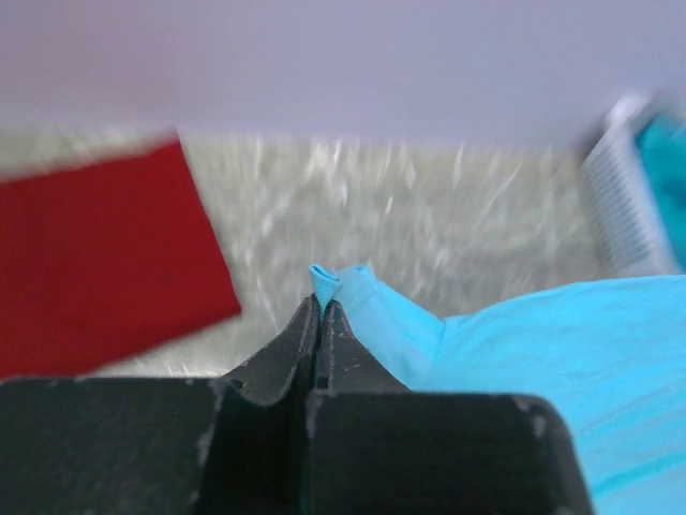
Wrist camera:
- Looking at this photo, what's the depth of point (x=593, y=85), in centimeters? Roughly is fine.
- 51 cm
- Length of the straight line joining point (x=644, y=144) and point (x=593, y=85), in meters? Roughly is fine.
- 0.13 m
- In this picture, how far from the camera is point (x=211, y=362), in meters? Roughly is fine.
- 0.43 m
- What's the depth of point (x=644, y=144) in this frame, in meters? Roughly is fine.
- 0.57 m
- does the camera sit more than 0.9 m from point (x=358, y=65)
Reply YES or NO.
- NO
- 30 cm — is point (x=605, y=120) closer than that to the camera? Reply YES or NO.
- NO
